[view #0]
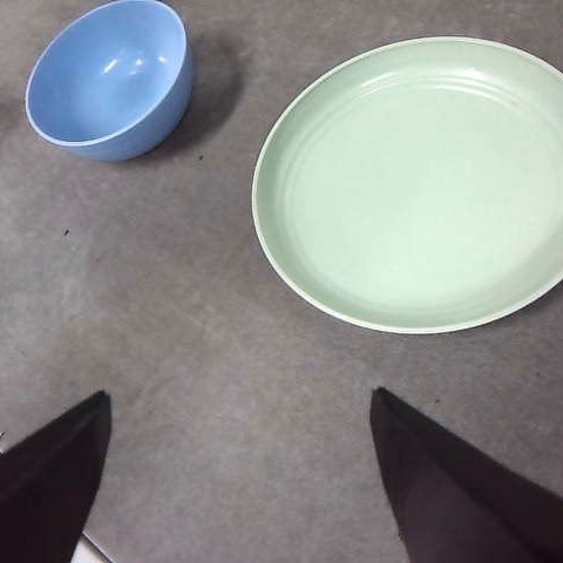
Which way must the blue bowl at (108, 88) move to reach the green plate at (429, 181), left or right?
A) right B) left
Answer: A
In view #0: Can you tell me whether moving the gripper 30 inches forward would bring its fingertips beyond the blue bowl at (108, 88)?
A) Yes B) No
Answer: A
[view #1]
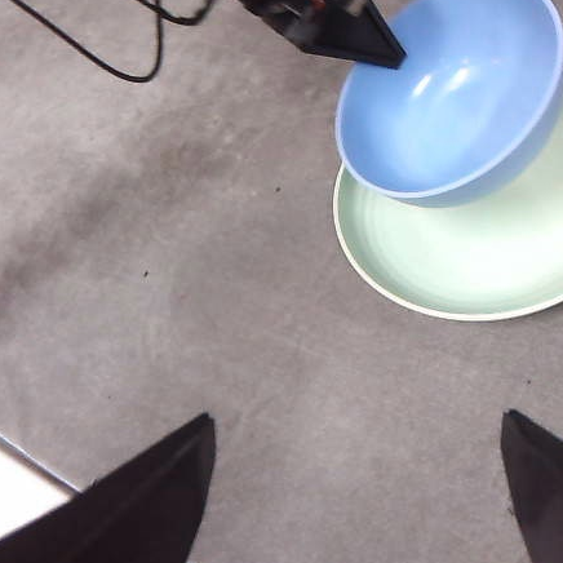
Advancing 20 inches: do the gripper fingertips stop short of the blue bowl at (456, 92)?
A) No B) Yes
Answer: A
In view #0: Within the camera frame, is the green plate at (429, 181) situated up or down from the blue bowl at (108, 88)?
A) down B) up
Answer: A
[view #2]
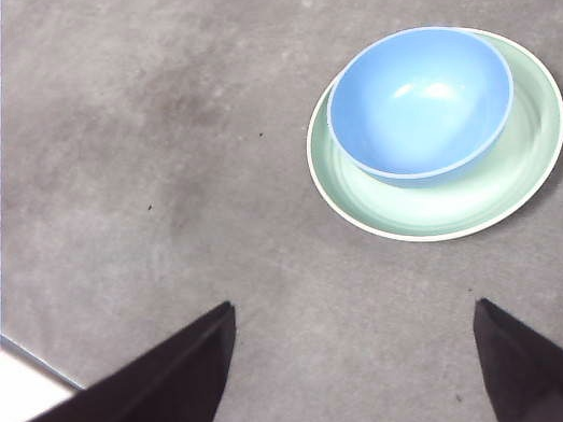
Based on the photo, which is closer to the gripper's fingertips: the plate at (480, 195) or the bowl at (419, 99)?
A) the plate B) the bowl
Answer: A
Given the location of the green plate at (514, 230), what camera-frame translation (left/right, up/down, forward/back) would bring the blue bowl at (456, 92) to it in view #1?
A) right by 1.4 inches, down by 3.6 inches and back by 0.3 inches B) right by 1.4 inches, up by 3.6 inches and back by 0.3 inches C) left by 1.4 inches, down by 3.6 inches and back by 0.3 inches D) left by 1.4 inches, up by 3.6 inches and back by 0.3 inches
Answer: A
